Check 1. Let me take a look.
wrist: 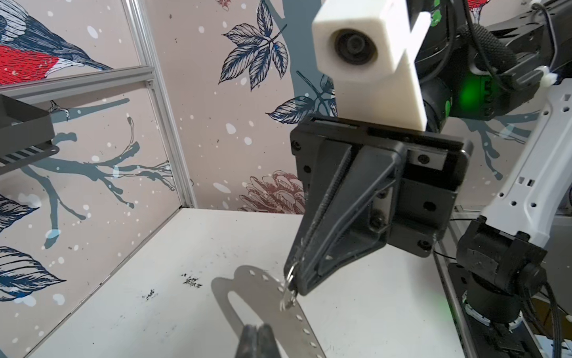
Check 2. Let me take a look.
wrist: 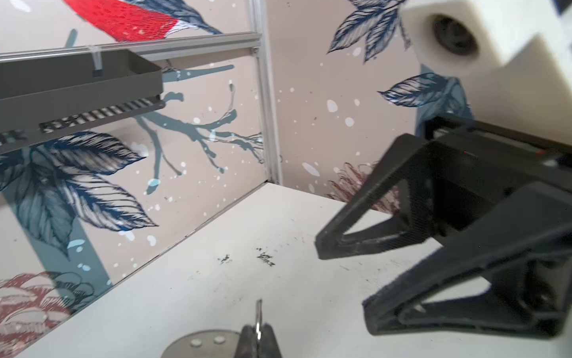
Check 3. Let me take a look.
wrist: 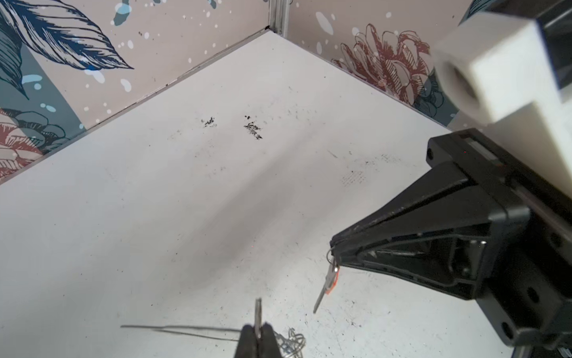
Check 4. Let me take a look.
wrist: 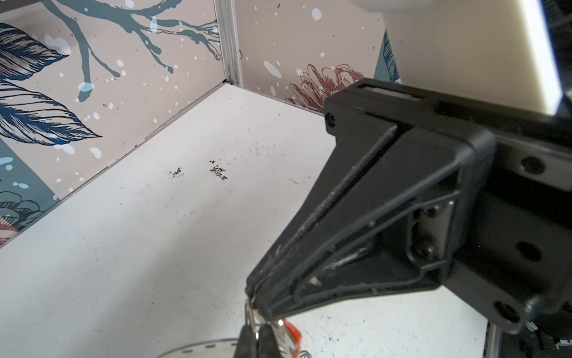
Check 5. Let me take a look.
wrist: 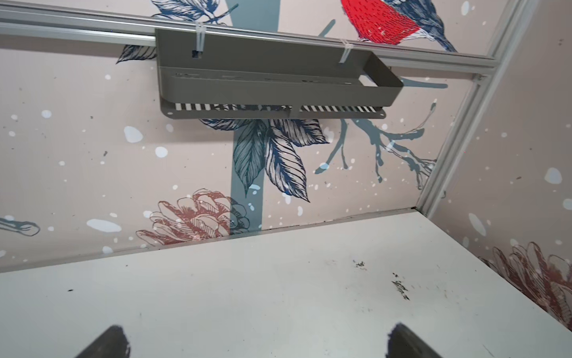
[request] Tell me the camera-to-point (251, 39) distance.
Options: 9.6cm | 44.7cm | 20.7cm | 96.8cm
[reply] 44.7cm
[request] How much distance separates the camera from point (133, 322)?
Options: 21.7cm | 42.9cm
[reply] 42.9cm
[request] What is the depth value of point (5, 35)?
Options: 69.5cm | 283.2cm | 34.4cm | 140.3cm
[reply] 34.4cm
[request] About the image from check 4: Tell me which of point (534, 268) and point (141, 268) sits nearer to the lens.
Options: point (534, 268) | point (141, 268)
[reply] point (534, 268)
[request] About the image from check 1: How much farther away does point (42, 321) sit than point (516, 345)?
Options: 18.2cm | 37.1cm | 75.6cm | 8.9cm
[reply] 8.9cm
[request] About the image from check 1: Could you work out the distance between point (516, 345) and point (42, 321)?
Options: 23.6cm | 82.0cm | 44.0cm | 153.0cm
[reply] 82.0cm
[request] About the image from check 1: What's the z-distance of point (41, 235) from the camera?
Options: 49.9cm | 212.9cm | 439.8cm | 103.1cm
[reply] 49.9cm
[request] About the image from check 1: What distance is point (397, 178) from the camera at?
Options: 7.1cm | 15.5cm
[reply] 15.5cm
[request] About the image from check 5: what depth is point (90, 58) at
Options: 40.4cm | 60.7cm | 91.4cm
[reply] 40.4cm
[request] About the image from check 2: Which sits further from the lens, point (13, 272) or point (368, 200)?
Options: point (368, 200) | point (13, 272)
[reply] point (13, 272)
